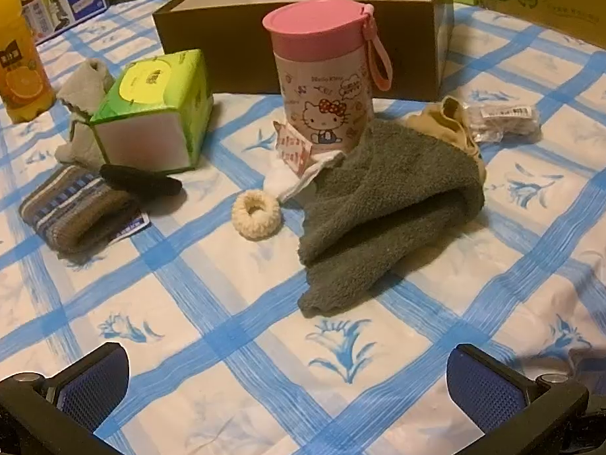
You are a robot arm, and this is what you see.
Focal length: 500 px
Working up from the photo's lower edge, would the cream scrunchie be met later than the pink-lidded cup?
no
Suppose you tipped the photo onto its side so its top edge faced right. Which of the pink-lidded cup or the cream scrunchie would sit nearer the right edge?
the pink-lidded cup
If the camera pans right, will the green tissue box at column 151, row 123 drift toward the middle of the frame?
no
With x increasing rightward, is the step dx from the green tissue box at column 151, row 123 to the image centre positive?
yes
